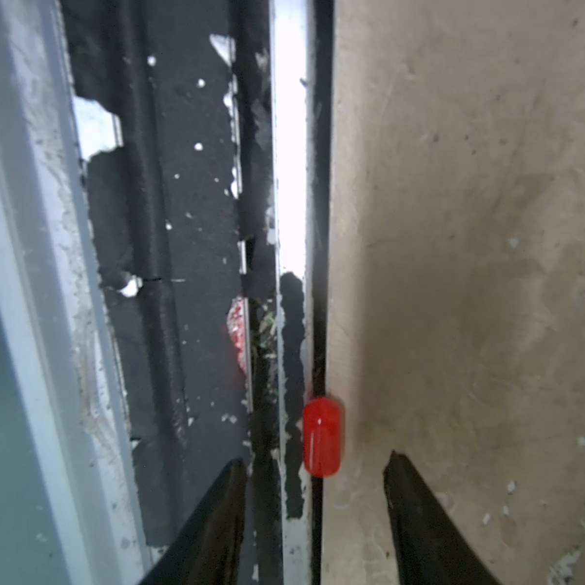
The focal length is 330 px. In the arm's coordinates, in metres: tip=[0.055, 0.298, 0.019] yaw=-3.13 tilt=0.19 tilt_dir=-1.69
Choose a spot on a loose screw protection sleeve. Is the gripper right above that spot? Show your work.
Loose screw protection sleeve: at (321, 436)
Spot straight below the gripper: (318, 456)
Error right in the image ≈ 0.001 m
Error up in the image ≈ 0.007 m
Image right, in the arm's axes = (cos(yaw), sin(yaw)) = (cos(-3.13), sin(-3.13)) = (-1.000, -0.012)
Image up, in the arm's axes = (-sin(yaw), cos(yaw)) = (0.012, -1.000)
Move = error right × image right + error up × image up = 0.001 × (-1.000, -0.012) + 0.007 × (0.012, -1.000) = (-0.001, -0.007) m
Target = tip + move = (0.055, 0.298) + (-0.001, -0.007) = (0.054, 0.291) m
Distance to move = √((-0.001)² + (-0.007)²) = 0.007 m
Lined up (within 0.02 m)? 0.007 < 0.02, so yes
